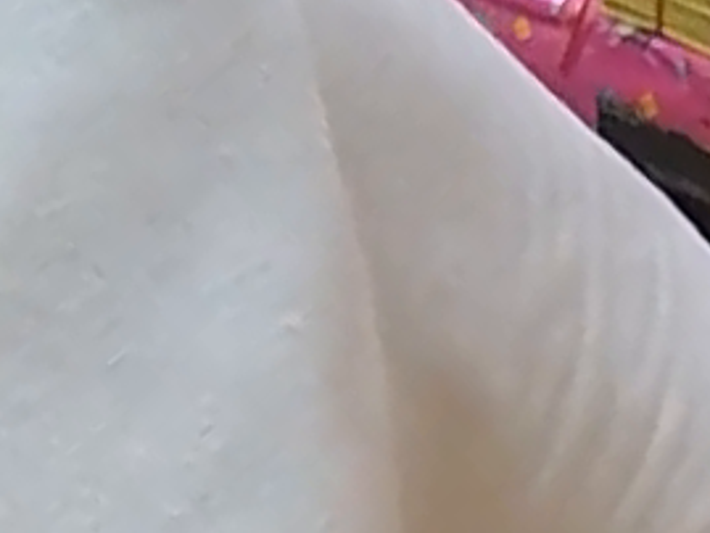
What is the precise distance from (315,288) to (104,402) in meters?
0.030

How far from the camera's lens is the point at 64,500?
0.166 m

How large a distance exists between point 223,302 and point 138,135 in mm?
22

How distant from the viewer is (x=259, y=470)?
17.7 centimetres

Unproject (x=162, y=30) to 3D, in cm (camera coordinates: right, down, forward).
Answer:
(-2.3, -2.9, 18.5)

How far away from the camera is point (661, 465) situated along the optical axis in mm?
239

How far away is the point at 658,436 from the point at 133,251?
102 mm

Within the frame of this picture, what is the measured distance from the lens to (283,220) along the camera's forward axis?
186 mm

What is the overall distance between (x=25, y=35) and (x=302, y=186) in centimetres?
3.7

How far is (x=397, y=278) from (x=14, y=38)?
57 mm

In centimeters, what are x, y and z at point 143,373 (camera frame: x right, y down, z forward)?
(-2.3, 1.2, 17.4)

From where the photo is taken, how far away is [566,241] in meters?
0.233

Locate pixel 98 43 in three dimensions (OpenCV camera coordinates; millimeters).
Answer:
(-30, -26, 182)

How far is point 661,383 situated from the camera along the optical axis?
0.243 metres

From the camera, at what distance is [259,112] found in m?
0.188

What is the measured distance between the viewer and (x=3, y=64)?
177 mm

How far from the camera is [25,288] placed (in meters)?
0.171

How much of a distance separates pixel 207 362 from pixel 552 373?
0.218ft
